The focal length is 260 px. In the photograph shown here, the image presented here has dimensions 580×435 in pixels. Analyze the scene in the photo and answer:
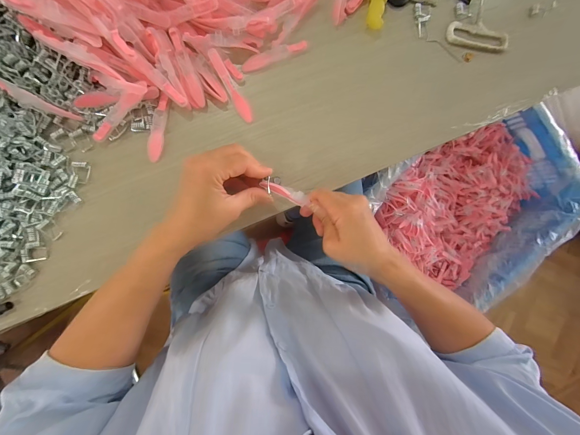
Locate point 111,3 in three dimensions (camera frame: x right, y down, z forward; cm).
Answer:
(-16.5, -19.9, 24.3)

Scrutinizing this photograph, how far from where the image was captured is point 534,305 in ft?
3.766

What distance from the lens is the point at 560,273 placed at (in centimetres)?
118.2

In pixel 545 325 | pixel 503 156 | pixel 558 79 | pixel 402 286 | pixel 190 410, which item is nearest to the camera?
pixel 190 410

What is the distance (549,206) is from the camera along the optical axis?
807mm

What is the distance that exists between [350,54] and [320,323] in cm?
31.1

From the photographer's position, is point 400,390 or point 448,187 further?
point 448,187

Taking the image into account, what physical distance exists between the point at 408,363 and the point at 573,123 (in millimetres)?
1681

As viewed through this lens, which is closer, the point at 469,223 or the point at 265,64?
the point at 265,64

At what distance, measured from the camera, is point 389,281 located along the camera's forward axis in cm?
25.9

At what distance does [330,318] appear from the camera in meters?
0.262

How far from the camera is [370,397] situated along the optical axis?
0.198 meters

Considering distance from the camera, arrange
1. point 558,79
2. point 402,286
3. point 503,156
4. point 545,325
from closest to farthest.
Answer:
point 402,286
point 558,79
point 503,156
point 545,325

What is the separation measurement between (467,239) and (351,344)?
800mm

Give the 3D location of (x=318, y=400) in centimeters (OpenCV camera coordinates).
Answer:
(2.3, 14.6, 21.0)

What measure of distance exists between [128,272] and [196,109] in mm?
184

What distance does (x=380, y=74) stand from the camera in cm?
32.6

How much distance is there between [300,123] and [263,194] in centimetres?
10.3

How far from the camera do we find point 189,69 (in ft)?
0.916

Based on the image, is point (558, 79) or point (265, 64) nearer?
point (265, 64)

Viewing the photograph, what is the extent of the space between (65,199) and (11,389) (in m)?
0.174

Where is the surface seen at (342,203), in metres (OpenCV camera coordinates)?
(0.051, -0.014, 0.254)

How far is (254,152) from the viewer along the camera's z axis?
0.999 ft
